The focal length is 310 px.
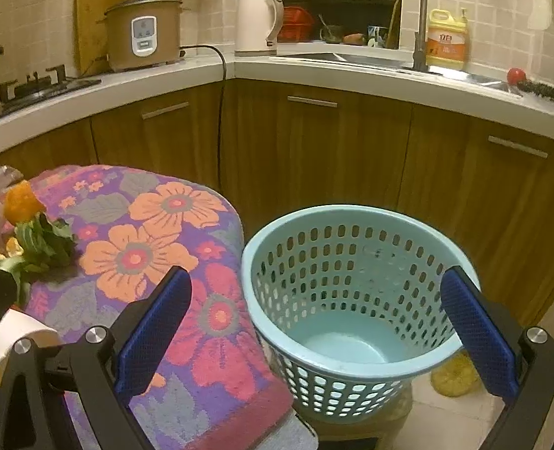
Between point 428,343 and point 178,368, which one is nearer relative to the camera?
point 178,368

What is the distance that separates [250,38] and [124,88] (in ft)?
1.80

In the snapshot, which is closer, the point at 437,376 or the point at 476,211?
the point at 476,211

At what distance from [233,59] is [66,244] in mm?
773

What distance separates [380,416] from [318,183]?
60.9cm

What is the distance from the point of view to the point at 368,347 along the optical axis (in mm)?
484

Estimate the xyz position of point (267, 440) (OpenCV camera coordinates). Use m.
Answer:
(-0.011, 0.138, 0.159)

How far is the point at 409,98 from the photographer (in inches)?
21.83

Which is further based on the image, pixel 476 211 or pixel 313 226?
pixel 476 211

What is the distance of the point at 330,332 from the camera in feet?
1.68

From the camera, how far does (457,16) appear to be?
2.430 ft

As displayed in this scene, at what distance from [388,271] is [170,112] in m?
0.62

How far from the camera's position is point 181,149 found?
2.541ft

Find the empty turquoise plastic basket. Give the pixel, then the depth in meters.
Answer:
[350, 292], 0.489 meters

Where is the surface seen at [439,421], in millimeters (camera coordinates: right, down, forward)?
(405, 554, 618)

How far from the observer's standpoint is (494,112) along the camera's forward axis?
1.496 feet

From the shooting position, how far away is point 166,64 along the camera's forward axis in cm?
84.1

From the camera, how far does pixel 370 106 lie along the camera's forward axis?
24.72 inches
